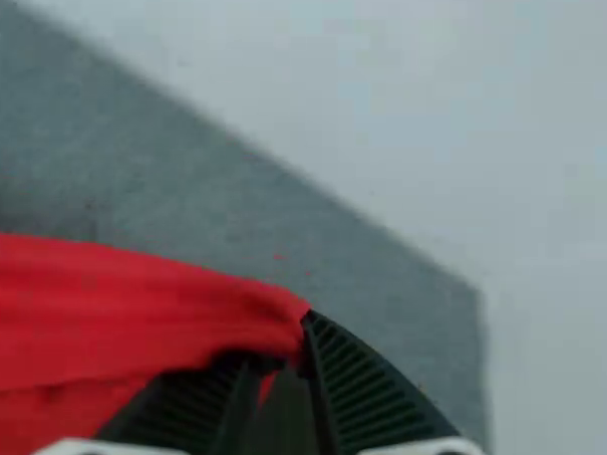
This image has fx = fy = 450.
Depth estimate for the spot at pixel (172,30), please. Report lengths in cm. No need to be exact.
47 cm
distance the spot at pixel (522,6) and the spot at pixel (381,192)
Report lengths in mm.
264 mm
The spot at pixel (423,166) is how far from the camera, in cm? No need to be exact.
55 cm
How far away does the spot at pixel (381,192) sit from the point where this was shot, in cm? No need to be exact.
59 cm
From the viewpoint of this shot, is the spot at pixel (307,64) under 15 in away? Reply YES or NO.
NO
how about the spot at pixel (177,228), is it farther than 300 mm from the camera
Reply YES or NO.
YES
